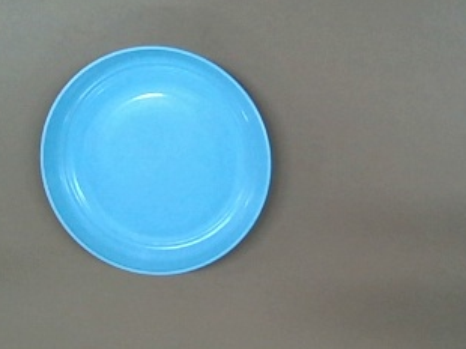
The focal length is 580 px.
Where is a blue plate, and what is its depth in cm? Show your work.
Pixel: (155, 151)
Endpoints: (41, 160), (269, 160)
Size in pixels = 269 − 41 = 228 px
True size ≈ 20.0 cm
Depth = focal length × true size ÷ size in pixels = 580 × 20.0 ÷ 228 = 50.9 cm
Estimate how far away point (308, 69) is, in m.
0.505
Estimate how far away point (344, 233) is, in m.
0.533
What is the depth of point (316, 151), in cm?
51.9
